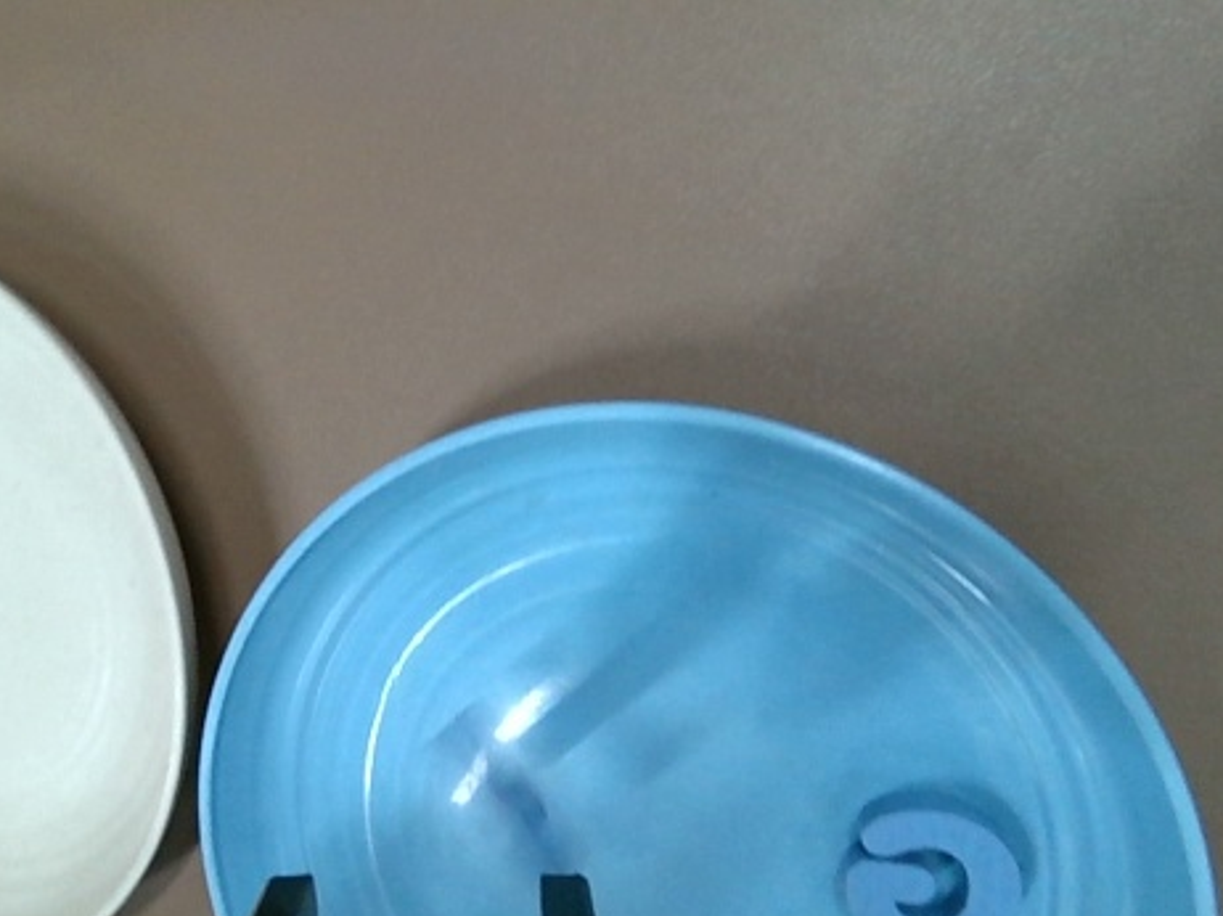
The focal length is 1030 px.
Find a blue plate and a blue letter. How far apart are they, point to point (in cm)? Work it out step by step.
Blue plate: pixel (750, 551), depth ~ 19.9 cm
Blue letter: pixel (933, 877), depth ~ 19.7 cm
Difference in the image plane ~ 7.2 cm
Depth difference = 19.9 - 19.7 = 0.2 cm
Total distance = sqrt(difference in the image plane**2 + depth difference**2) = sqrt(7.2**2 + 0.2**2) = 7.2 cm
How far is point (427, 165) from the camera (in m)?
0.217
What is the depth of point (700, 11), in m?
0.193
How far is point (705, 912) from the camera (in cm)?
22.1
